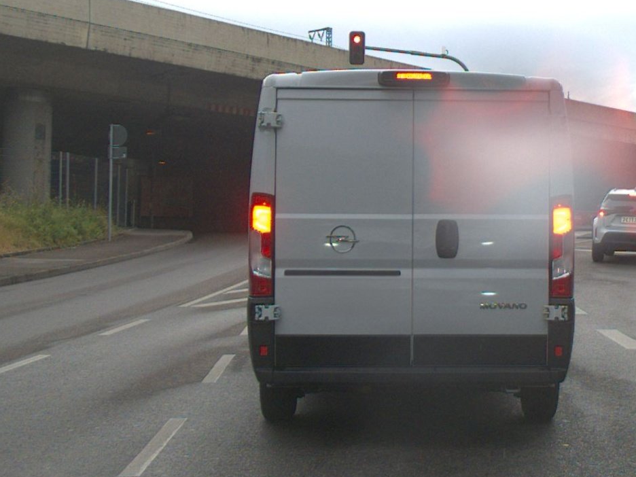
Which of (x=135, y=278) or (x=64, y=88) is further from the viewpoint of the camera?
(x=64, y=88)

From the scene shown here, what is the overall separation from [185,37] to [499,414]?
3249 centimetres

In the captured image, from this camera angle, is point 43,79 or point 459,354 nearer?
point 459,354

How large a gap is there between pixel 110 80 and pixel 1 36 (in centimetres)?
540

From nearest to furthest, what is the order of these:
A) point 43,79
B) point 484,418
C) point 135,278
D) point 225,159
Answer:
point 484,418, point 135,278, point 43,79, point 225,159

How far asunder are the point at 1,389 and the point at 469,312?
4187 mm

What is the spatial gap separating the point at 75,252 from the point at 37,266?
4.64m

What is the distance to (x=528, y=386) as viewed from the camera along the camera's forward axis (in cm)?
667

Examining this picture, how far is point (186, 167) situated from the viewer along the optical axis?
74690 mm

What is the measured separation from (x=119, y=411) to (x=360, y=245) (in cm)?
236

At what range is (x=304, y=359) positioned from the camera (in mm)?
6651

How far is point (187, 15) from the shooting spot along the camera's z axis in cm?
3824

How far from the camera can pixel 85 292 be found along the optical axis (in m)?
18.0

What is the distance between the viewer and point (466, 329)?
21.9ft

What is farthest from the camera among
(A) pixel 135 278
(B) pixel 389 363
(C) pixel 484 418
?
(A) pixel 135 278

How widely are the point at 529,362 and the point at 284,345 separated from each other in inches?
58.5

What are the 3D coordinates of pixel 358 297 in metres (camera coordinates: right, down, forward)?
(0.25, 0.35, 6.71)

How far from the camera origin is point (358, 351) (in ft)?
21.8

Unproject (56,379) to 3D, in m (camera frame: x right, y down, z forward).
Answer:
(-2.15, 1.11, 9.46)

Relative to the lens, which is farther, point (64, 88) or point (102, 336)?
point (64, 88)

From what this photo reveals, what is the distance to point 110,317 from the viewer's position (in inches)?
549

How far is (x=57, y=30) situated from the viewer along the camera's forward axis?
114 feet

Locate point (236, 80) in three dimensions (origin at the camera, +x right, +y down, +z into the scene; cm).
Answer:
(-304, -563, 4139)
